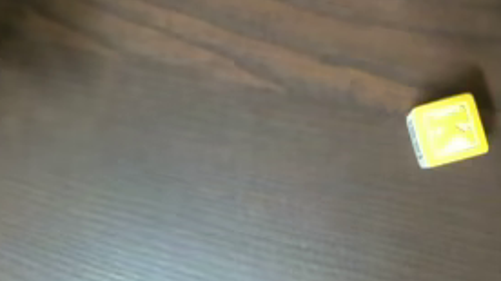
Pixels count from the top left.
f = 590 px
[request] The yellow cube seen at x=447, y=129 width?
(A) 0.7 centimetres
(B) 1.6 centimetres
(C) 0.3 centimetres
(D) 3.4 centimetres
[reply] D
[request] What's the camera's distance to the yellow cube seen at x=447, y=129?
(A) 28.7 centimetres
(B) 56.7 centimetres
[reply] A
